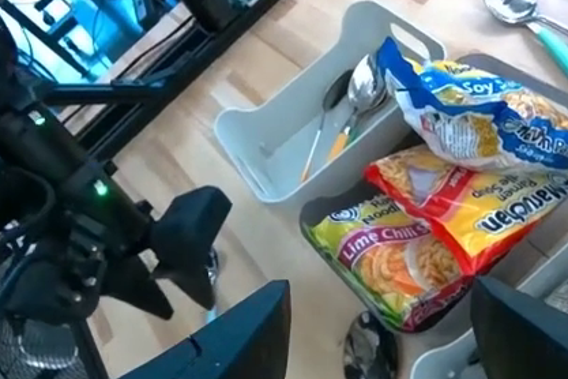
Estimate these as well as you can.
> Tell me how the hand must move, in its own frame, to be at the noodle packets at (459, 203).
0.062 metres to the right; 0.032 metres down; 0.177 metres forward
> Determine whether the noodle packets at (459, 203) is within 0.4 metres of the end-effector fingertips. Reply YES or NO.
YES
